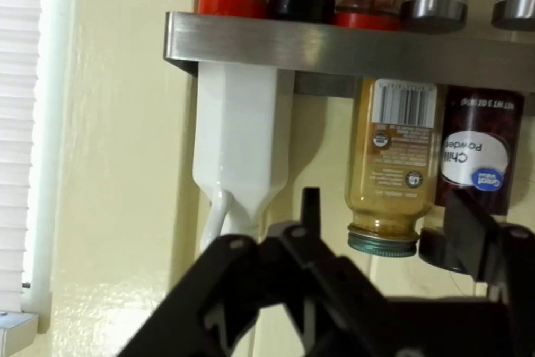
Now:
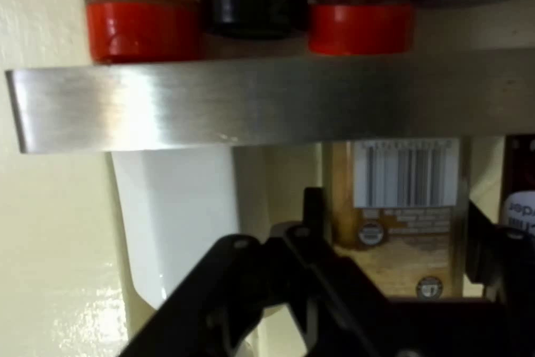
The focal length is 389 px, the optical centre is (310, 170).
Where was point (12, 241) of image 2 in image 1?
[109, 146]
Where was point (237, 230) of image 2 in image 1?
[270, 138]
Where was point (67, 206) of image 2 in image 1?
[152, 126]
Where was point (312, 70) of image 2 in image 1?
[332, 31]
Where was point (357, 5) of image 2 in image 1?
[365, 14]
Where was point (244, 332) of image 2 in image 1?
on the gripper
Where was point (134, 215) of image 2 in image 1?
[206, 121]
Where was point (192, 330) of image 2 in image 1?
on the gripper
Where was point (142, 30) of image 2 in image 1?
[232, 10]
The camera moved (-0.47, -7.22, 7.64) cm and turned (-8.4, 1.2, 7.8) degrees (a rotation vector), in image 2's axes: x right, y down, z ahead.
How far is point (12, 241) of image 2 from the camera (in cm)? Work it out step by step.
In image 1: (109, 146)
Lens distortion: small
Corrected for the turn = (109, 146) rotated by (8.4, -1.2, -7.8) degrees = (90, 117)
Parallax in y = 117 − 241 = -124 px
Pixels from centre = 117 − 170 = -53 px
Depth = (focal length × move down − pixels from centre × move ahead) ÷ parallax = (389 × (-7.22) − (-53) × 7.64) ÷ (-124) = (-2808.58 − (-404.92)) ÷ (-124) = -2403.66 ÷ (-124) = 19.4 cm
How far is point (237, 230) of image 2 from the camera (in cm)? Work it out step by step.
In image 1: (270, 138)
Lens distortion: small
Corrected for the turn = (270, 138) rotated by (8.4, -1.2, -7.8) degrees = (253, 86)
Parallax in y = 86 − 230 = -144 px
Pixels from centre = 86 − 170 = -84 px
Depth = (focal length × move down − pixels from centre × move ahead) ÷ parallax = (389 × (-7.22) − (-84) × 7.64) ÷ (-144) = (-2808.58 − (-641.76)) ÷ (-144) = -2166.82 ÷ (-144) = 15.0 cm
